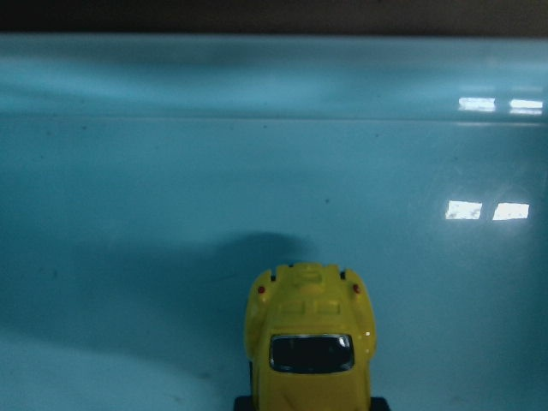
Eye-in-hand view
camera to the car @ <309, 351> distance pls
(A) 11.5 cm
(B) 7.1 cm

A

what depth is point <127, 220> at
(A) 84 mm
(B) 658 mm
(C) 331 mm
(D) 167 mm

D

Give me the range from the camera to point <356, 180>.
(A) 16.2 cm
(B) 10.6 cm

A

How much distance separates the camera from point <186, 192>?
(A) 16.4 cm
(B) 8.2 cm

A

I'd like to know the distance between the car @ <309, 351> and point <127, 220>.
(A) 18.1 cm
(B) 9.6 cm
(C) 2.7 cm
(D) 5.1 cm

B

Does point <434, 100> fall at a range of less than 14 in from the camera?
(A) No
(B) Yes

B

